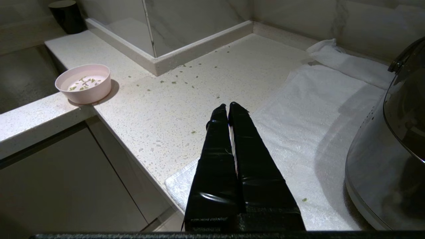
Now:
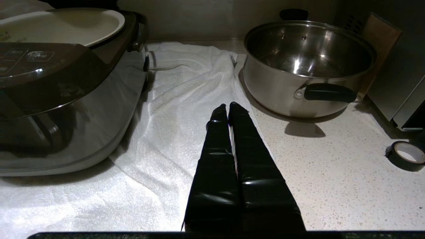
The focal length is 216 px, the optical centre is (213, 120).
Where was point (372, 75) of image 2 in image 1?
out of view
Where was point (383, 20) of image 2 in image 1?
out of view
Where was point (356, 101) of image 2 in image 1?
out of view
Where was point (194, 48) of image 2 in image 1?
[294, 39]
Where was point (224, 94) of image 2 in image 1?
[331, 83]
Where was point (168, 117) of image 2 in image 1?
[279, 95]
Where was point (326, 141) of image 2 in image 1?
out of view
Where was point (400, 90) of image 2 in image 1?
out of view
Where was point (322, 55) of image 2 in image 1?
out of view
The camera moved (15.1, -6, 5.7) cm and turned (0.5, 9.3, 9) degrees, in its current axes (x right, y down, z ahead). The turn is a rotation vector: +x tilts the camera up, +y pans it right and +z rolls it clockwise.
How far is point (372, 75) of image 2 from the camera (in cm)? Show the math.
In image 1: out of view, so can't triangulate
Depth by eye: about 43.9 cm
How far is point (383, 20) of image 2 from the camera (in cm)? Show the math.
In image 1: out of view, so can't triangulate
Depth by eye: about 40.6 cm
